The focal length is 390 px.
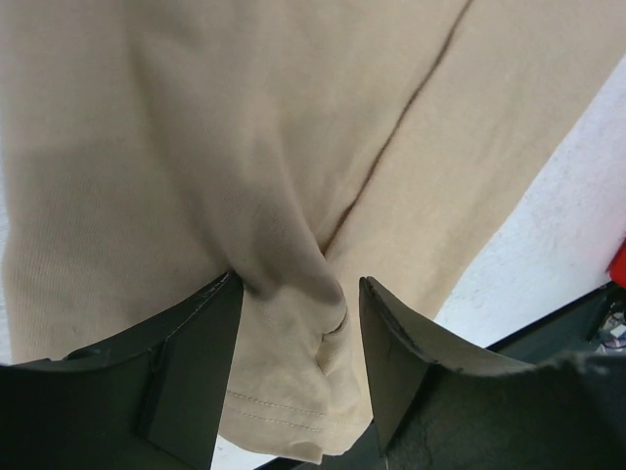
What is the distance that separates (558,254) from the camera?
27.7cm

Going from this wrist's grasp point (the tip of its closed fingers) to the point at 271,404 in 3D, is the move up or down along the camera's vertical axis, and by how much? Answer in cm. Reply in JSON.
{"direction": "down", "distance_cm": 6.0}

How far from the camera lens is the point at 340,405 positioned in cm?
20.1

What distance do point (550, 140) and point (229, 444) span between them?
0.775ft

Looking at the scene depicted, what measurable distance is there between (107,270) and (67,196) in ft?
0.09

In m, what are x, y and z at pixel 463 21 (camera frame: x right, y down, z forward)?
(0.056, -0.080, 0.140)

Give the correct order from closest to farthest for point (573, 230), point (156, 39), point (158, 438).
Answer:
1. point (158, 438)
2. point (156, 39)
3. point (573, 230)

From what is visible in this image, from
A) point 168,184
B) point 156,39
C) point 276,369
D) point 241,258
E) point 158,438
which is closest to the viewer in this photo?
point 158,438

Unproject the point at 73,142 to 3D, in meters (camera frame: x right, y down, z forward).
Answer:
(-0.063, -0.026, 0.102)

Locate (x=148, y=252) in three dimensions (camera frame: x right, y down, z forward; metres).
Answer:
(-0.054, 0.004, 0.127)

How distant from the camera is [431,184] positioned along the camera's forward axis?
17.6 centimetres

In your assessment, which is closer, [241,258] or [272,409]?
[241,258]

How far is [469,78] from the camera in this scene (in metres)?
0.16

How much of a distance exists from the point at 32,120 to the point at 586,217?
1.032 ft

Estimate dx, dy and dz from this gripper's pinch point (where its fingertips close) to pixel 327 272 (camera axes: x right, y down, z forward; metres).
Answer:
(0.011, -0.004, 0.004)

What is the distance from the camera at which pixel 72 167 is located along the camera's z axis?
0.343ft

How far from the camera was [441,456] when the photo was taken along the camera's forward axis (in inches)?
2.45

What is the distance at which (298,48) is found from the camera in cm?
11.7

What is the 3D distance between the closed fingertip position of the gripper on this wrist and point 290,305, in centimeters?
1.1

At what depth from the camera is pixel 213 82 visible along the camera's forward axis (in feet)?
0.35

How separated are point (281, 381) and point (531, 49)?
181mm

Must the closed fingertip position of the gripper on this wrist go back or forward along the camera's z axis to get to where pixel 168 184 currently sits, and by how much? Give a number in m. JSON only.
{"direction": "back", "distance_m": 0.030}

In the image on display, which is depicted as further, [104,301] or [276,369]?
[276,369]

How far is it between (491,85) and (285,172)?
10.0cm

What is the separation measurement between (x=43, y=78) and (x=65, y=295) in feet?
0.22

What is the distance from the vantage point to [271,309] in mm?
153
